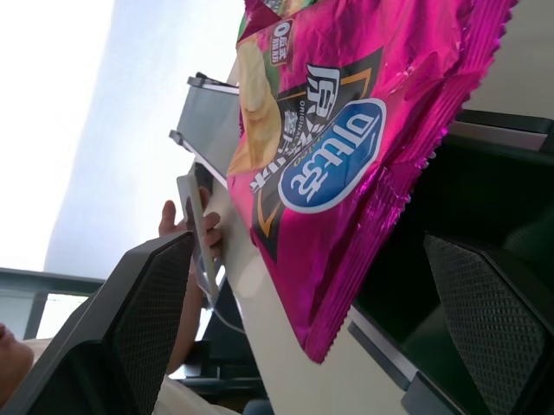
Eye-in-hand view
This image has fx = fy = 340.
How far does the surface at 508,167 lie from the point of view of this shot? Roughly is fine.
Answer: 103 mm
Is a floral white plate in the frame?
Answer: No
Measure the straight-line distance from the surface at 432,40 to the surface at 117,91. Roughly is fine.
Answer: 836 mm
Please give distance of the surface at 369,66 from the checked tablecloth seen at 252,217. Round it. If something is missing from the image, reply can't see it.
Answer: can't see it
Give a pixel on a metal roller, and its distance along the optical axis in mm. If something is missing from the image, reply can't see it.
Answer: can't see it
